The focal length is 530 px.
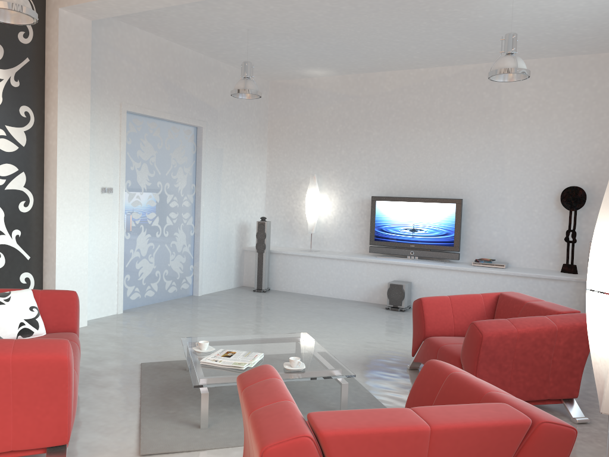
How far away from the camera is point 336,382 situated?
428cm

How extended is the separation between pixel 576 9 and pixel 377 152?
3.51 m

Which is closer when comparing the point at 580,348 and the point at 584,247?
the point at 580,348

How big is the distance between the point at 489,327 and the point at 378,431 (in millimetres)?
2108

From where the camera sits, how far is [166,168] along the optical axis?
7.20 meters

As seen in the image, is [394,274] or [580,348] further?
[394,274]

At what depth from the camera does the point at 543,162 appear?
7.17 meters

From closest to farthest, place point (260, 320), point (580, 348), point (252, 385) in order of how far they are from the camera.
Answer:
point (252, 385) < point (580, 348) < point (260, 320)

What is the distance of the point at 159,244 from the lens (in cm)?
716

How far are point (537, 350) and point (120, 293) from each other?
4.78m

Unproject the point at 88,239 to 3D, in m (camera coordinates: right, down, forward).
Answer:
(-2.36, 0.12, 5.77)

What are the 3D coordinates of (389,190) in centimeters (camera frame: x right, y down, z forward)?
(131, -58, 821)

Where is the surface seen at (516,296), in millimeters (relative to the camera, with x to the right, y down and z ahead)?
(1780, 570, 4434)

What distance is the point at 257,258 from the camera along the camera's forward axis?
27.2 ft

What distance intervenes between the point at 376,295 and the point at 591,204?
10.2 feet

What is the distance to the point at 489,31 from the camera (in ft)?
20.0

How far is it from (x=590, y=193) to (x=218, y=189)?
17.1 feet

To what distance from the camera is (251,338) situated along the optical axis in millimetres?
4469

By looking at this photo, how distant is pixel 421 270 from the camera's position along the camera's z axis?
740 cm

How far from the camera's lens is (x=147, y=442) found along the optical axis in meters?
3.11

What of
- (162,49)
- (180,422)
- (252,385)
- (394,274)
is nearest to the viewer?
(252,385)

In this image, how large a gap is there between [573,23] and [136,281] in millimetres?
5976

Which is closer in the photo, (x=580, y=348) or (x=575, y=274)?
(x=580, y=348)
